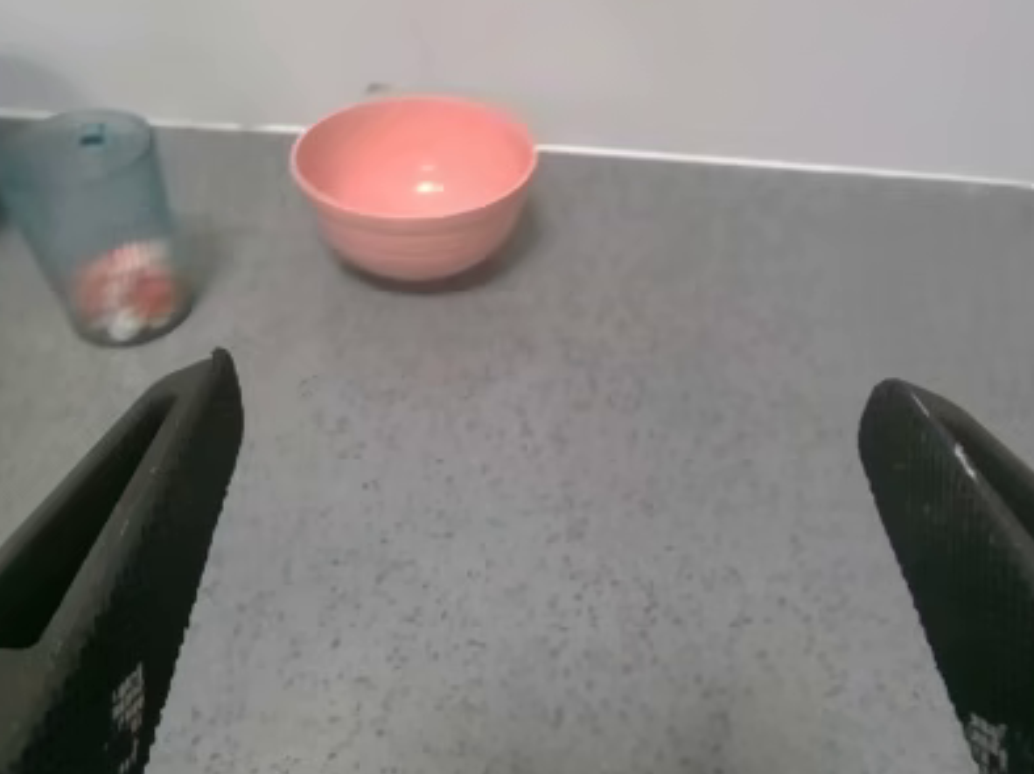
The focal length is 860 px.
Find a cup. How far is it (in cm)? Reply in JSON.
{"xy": [98, 226], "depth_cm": 43.8}
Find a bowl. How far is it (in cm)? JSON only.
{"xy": [410, 184], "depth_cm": 58.0}
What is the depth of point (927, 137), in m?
0.625
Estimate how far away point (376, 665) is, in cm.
35.7
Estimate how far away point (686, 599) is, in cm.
38.0
